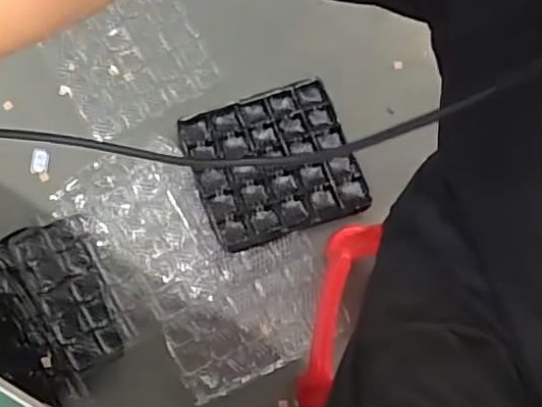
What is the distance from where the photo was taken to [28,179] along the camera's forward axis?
3.526 feet

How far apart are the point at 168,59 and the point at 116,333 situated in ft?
1.610

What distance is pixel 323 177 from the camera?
1084 mm

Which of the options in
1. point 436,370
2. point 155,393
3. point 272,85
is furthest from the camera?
point 272,85

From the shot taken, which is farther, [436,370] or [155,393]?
[155,393]

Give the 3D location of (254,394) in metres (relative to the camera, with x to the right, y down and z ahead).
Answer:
(-0.028, 0.316, 1.026)

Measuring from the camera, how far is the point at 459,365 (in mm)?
457

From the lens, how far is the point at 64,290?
39.84 inches

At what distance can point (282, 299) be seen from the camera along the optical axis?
3.494 ft

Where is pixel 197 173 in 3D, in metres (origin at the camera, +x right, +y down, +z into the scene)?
(-0.128, -0.051, 1.072)

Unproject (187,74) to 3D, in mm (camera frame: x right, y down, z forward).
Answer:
(-151, -233, 1122)

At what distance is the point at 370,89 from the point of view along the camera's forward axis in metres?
1.148

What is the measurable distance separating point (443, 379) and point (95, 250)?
2.361ft

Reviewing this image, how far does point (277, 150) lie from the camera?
109.9 cm

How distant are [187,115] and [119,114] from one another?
0.424ft

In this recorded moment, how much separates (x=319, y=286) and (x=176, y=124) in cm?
37.4

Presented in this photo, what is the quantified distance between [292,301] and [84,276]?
0.355 metres

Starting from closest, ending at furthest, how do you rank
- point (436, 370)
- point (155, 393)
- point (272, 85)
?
point (436, 370) < point (155, 393) < point (272, 85)

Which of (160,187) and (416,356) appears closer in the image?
(416,356)

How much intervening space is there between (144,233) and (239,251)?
16.6 centimetres

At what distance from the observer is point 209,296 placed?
1042 mm

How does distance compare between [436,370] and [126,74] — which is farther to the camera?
[126,74]

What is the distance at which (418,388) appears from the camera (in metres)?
0.445
